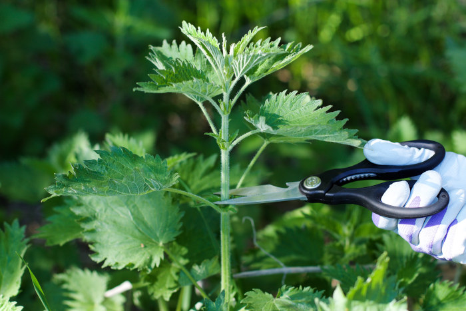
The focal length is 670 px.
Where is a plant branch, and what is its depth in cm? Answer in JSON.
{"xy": [224, 214], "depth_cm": 53.7}
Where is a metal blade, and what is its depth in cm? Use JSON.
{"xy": [269, 196], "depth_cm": 55.8}
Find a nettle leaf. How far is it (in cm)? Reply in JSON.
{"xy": [115, 176], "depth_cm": 49.9}
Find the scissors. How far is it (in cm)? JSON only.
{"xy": [352, 196], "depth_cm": 53.2}
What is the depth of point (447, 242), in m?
0.516
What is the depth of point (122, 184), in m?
0.490
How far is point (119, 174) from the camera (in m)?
0.500
